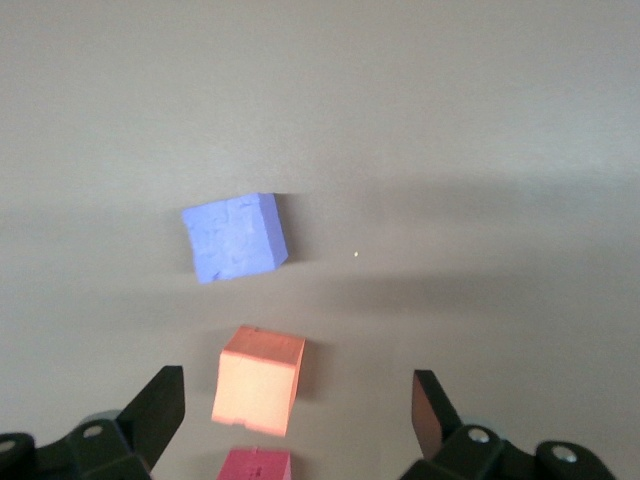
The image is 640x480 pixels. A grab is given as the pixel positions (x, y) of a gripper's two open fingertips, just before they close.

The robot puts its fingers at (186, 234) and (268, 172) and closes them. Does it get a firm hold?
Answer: Yes

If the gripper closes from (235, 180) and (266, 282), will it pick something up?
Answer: Yes

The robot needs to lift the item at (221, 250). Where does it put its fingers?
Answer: [[227, 182], [273, 281]]

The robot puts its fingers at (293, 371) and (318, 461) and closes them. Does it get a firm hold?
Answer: No

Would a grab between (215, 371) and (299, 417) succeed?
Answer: Yes

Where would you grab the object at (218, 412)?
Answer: [[216, 366], [308, 385]]

